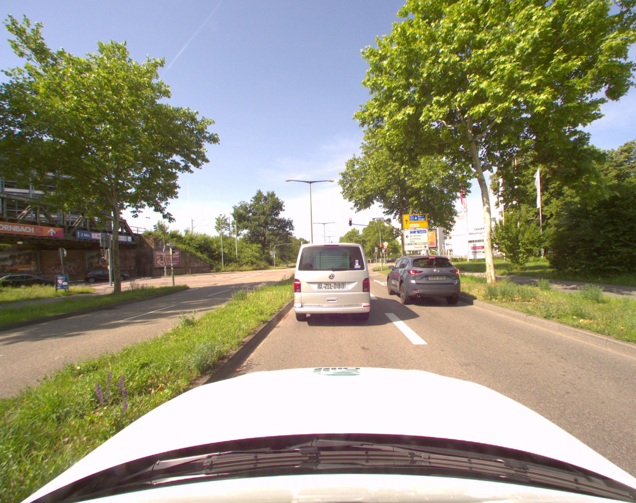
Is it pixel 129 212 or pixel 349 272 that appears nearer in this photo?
pixel 349 272

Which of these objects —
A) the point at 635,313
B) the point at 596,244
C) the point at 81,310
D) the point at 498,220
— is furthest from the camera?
the point at 498,220

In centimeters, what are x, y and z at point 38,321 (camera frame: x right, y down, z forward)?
(-886, 220, 962)

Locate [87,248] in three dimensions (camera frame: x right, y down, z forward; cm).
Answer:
(-3335, -35, 4382)

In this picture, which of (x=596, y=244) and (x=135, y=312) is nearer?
(x=135, y=312)

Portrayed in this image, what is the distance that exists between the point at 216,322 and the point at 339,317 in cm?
281

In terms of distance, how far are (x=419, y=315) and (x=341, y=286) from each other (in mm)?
2544

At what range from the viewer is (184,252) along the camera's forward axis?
4894 centimetres

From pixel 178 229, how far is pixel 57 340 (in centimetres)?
5290

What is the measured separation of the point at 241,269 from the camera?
54614mm

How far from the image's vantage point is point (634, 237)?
12722 mm

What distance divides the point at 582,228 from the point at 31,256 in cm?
5656

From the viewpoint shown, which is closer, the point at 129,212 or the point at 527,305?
the point at 527,305

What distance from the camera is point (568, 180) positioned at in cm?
1135

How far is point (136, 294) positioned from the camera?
50.4ft

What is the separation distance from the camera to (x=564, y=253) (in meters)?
16.0

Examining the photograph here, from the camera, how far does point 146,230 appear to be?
4721cm

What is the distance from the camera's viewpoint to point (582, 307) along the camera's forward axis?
716cm

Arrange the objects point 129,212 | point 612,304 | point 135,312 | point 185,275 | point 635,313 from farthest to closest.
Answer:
point 185,275 > point 129,212 > point 135,312 > point 612,304 > point 635,313

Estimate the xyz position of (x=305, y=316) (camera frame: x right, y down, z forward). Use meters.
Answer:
(-0.31, 1.62, 7.21)

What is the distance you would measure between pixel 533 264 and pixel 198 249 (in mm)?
48969

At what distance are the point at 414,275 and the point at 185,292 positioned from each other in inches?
586

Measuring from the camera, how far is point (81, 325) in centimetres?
877
